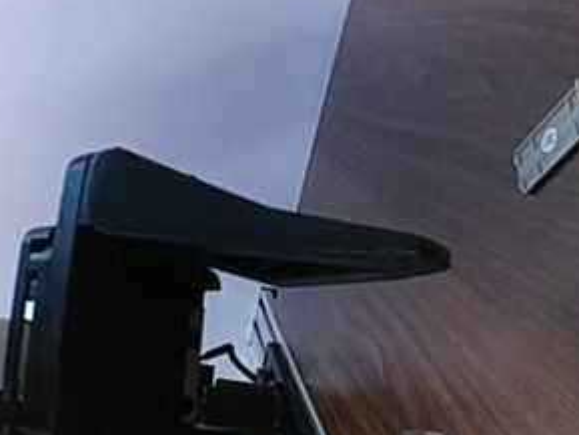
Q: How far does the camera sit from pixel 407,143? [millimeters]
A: Roughly 440 millimeters
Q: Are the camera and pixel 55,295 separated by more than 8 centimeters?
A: Yep
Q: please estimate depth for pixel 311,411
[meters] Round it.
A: Roughly 0.54 meters
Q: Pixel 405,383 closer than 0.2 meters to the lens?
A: Nope
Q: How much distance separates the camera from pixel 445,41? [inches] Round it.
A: Roughly 16 inches
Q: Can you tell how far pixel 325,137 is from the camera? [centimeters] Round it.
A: Roughly 65 centimeters
